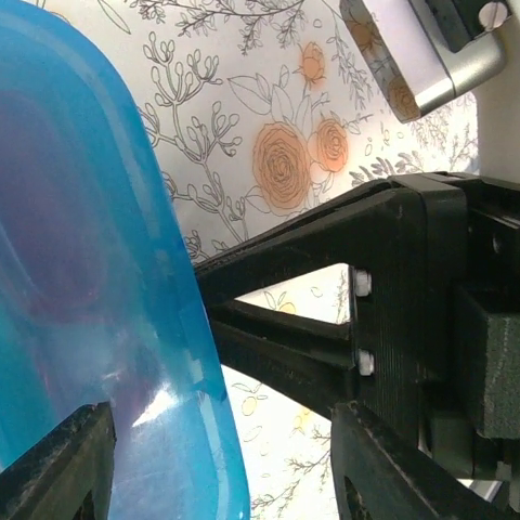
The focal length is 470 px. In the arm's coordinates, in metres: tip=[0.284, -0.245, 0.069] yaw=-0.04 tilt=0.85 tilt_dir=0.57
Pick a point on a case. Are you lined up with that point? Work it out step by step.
Case: at (108, 325)
Going straight down, the gripper lands at: (126, 393)
Error right in the image ≈ -0.004 m
Error up in the image ≈ 0.018 m
Image right, in the arm's axes = (cos(yaw), sin(yaw)) = (cos(-0.04), sin(-0.04)) = (0.999, -0.040)
Image up, in the arm's axes = (-sin(yaw), cos(yaw)) = (0.040, 0.999)
Move = error right × image right + error up × image up = -0.004 × (0.999, -0.040) + 0.018 × (0.040, 0.999) = (-0.003, 0.018) m
New position = tip + move = (0.284, -0.245) + (-0.003, 0.018) = (0.281, -0.227) m
Length of the move = √((-0.003)² + 0.018²) = 0.018 m
Lined up (within 0.02 m)? 0.018 < 0.02, so yes
